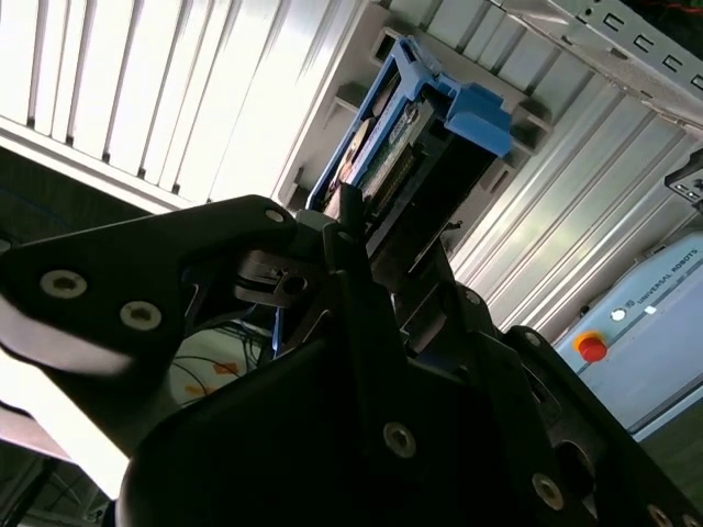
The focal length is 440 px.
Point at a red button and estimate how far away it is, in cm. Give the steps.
Position in the image: (591, 348)
Opposite edges: (578, 349), (606, 349)
Size in the image = 606 - 578 = 28 px
Actual size ≈ 3.2 cm
Distance from the camera = focal length · actual size / size in the image = 440 · 3.2 / 28 = 50.3 cm
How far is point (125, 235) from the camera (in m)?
0.083
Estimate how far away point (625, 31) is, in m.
0.235
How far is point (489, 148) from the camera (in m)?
0.124
